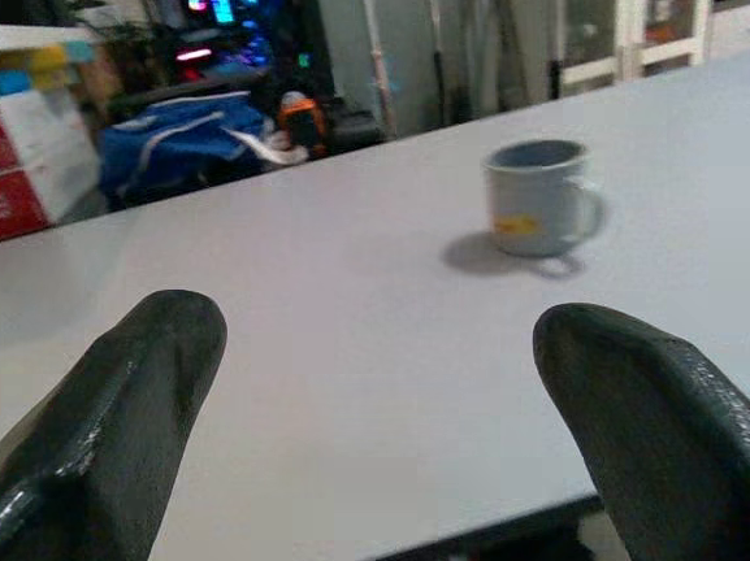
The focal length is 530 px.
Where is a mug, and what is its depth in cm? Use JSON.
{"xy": [537, 196], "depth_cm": 38.6}
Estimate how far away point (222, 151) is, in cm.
87.5
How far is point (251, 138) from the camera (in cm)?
89.3
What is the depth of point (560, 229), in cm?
39.4
